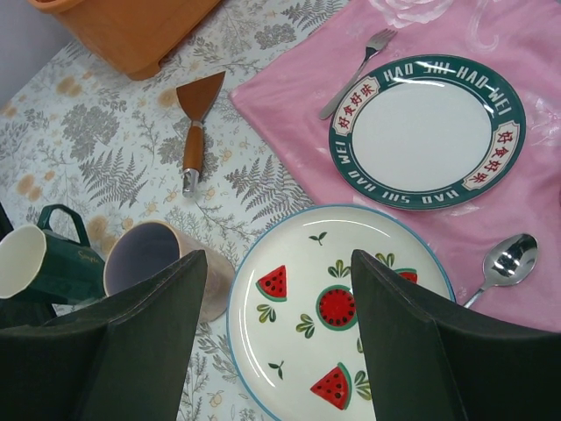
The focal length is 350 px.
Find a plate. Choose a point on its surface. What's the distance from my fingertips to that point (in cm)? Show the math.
Where the fingertips would meet: at (277, 258), depth ≈ 14.9 cm
Plate: at (427, 132), depth ≈ 38.5 cm
Ahead = object depth − fingertip depth = 38.5 − 14.9 = 23.6 cm
Right of the fingertips ≈ 16.6 cm
Down from the fingertips ≈ -11.2 cm
Distance = √(ahead² + right² + down²) = √(23.6² + 16.6² + (-11.2)²) = 31.0 cm
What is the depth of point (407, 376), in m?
0.08
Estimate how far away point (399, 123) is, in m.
0.40
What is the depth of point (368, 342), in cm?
12.1
